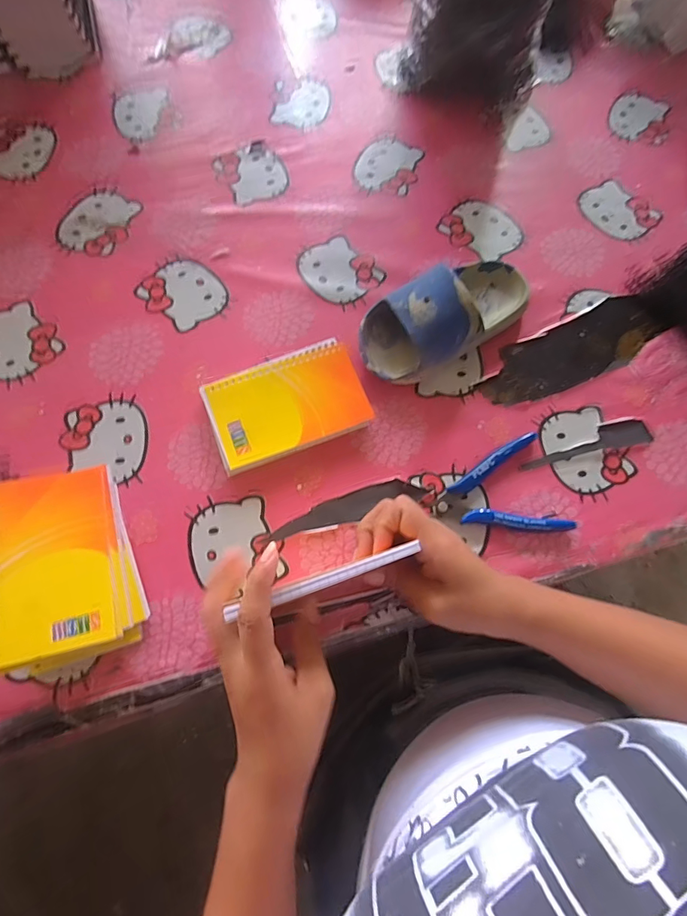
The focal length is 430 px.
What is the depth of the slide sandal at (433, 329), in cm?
39.0
